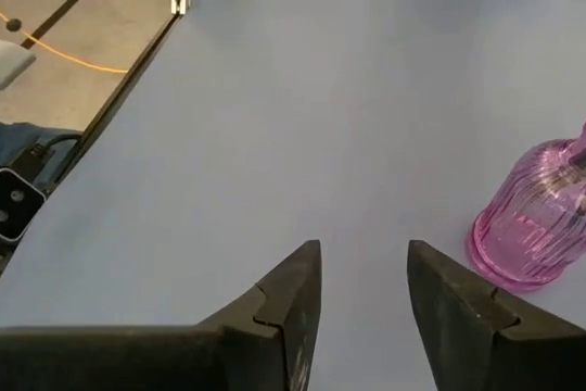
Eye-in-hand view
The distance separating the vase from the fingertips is 12.6 cm.
